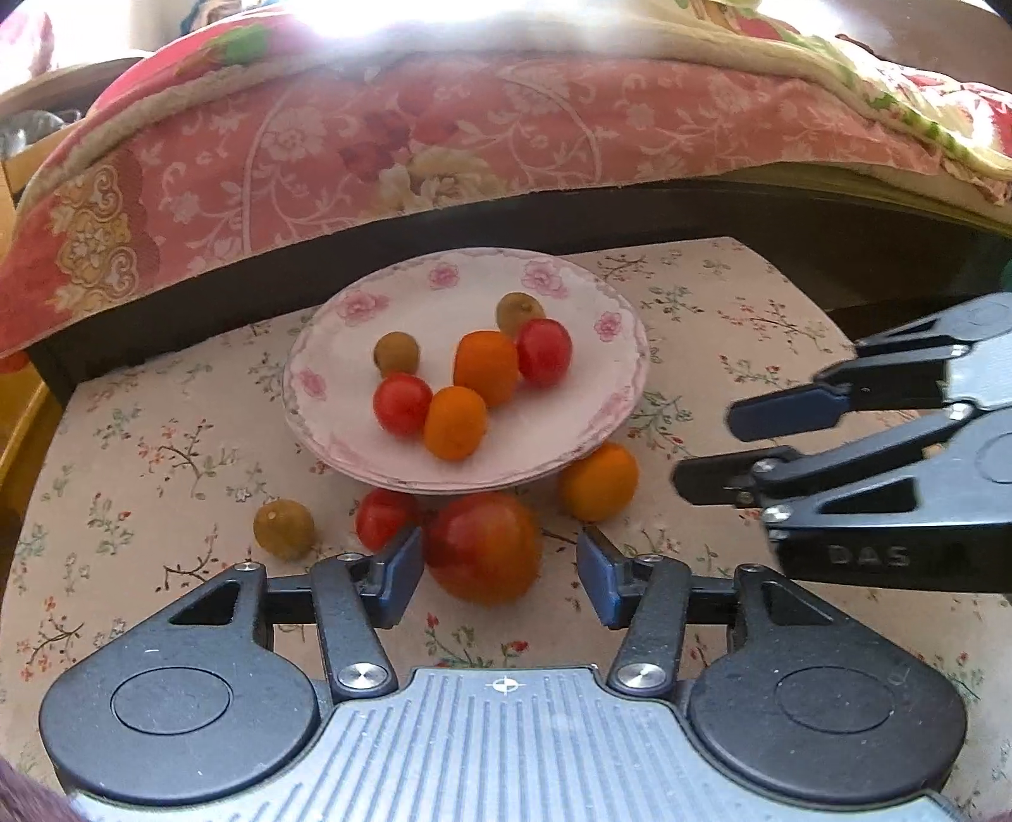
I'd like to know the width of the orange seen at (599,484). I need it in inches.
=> 1.4in
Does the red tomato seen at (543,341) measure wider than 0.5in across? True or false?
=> True
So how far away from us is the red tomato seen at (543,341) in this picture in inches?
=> 8.9in
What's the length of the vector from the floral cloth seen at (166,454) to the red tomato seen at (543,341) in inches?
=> 8.8in
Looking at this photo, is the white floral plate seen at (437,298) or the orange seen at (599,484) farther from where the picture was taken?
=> The white floral plate
